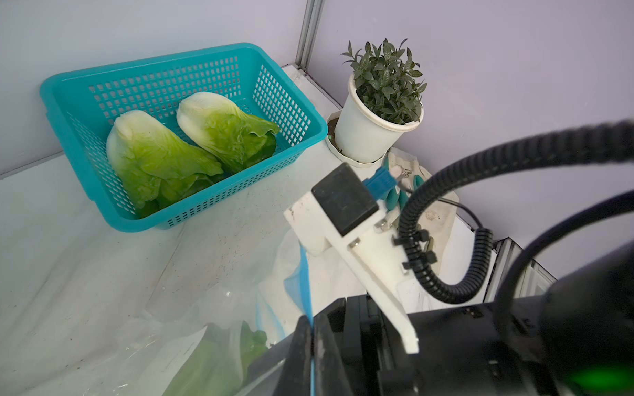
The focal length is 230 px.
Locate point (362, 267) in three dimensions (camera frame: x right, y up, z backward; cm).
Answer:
(2.4, -3.4, -12.0)

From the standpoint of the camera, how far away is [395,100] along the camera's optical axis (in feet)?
1.45

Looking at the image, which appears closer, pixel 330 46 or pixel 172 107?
pixel 172 107

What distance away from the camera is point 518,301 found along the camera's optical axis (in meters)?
0.13

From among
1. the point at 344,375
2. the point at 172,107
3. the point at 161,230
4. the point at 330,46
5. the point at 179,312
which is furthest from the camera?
the point at 330,46

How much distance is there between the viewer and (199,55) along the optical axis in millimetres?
425

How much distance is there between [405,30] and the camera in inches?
19.50

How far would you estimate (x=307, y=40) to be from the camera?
2.098 ft

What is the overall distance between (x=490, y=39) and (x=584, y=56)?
13.6 centimetres

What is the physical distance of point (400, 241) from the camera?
0.13 m

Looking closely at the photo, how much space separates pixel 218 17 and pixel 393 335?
55.4 centimetres

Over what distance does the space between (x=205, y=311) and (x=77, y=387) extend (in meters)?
0.14

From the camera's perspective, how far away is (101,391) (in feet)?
0.89

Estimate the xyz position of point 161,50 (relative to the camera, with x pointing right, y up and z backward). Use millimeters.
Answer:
(-274, 244, -408)

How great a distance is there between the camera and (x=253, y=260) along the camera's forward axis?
0.39 m

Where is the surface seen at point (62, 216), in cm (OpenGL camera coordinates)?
(-37.6, -2.5, -34.0)

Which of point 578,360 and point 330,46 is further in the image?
point 330,46

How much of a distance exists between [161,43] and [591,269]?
563mm

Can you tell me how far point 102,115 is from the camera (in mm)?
378

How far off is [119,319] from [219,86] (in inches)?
16.52

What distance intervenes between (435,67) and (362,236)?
51.9 centimetres

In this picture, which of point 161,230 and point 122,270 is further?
point 161,230

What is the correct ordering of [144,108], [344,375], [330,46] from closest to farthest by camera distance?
[344,375]
[144,108]
[330,46]
